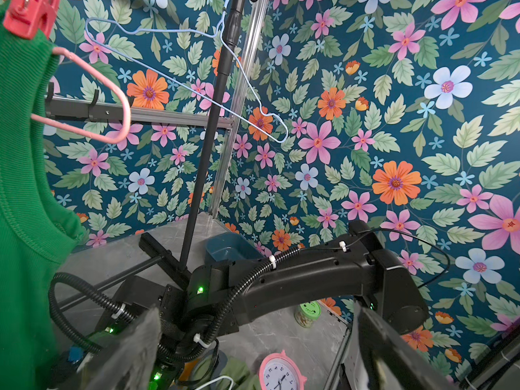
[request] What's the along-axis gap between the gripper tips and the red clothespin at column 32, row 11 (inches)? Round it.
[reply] Approx. 4 inches
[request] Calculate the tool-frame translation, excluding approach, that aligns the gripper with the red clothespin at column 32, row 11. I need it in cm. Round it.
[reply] Left by 15 centimetres and up by 12 centimetres
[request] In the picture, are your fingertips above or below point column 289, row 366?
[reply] Above
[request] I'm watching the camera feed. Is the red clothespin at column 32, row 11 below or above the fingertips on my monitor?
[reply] Above
